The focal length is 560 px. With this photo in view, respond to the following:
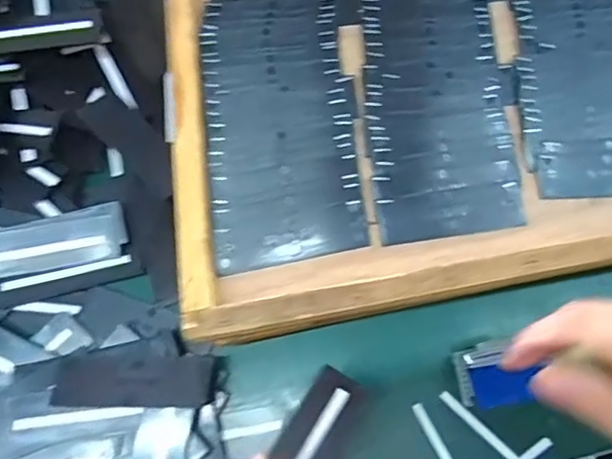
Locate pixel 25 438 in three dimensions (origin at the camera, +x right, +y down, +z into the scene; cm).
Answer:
(-15.9, 12.0, 38.6)

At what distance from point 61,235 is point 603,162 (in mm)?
368

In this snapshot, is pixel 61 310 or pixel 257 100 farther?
pixel 61 310

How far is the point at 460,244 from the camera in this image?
34.0cm

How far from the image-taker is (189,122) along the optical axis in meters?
0.361

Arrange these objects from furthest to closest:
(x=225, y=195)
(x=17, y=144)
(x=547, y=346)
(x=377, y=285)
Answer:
(x=17, y=144) > (x=225, y=195) > (x=377, y=285) > (x=547, y=346)

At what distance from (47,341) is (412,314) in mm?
242

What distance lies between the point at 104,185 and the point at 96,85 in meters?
0.075

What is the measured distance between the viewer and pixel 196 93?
0.371 m

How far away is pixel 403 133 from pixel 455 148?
3.5cm

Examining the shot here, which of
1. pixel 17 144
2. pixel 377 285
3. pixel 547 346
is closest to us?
pixel 547 346

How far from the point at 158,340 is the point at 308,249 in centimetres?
12.1

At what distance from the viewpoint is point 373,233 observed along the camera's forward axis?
34.7cm

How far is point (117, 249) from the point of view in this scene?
1.375 feet

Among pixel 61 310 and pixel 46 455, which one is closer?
pixel 46 455

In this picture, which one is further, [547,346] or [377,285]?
[377,285]

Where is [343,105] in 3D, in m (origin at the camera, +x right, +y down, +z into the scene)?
(0.026, -0.082, 0.364)

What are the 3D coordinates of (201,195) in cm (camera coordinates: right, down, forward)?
(-5.8, -2.2, 35.2)

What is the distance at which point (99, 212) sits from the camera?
1.404ft

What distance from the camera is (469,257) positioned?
335 millimetres

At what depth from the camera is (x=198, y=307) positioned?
333 mm

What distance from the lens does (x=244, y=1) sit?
0.395 m

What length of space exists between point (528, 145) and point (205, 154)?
0.207 m
